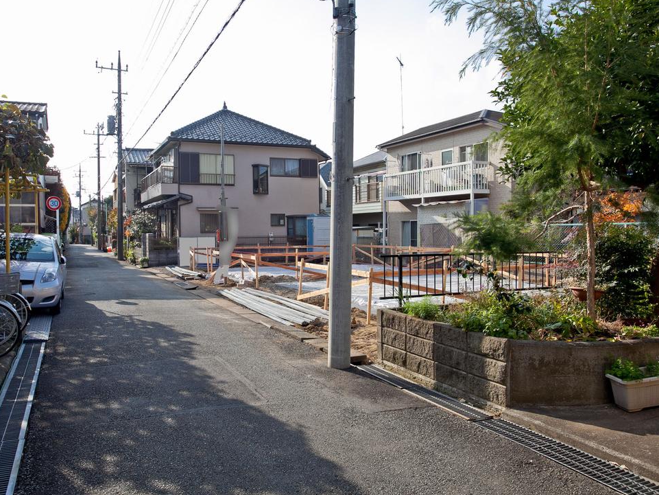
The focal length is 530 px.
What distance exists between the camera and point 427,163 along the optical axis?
907 inches

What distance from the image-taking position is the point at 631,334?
5473mm

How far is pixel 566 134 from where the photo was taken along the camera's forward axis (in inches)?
209

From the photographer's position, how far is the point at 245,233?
30.5 meters

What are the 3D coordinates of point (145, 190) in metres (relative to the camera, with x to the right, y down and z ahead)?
(-12.40, -3.84, 35.97)

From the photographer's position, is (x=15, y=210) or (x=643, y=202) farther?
(x=15, y=210)

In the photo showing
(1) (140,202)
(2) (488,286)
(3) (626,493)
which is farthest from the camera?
(1) (140,202)

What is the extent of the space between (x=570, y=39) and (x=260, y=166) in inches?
1048

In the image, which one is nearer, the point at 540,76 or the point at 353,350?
the point at 540,76

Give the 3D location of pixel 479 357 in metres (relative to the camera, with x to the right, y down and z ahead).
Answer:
(1.51, 1.10, 5.35)

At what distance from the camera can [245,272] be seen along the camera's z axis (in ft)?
61.5

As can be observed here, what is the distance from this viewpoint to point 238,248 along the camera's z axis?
74.1 feet

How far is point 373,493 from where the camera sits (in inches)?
141

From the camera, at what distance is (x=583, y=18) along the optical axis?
5.38 m

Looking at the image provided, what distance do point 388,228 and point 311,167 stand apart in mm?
8923

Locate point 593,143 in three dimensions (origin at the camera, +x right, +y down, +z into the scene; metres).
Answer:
(2.46, -0.97, 4.98)

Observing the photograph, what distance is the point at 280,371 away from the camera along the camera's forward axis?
6641mm

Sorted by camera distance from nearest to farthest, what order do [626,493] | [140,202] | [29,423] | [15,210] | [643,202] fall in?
[626,493], [29,423], [643,202], [15,210], [140,202]

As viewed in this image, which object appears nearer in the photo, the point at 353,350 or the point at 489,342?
the point at 489,342

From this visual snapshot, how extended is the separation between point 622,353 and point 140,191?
39.6 metres

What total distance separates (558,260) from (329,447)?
6.44 metres

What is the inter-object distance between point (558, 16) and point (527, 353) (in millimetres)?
3635

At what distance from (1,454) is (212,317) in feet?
22.2
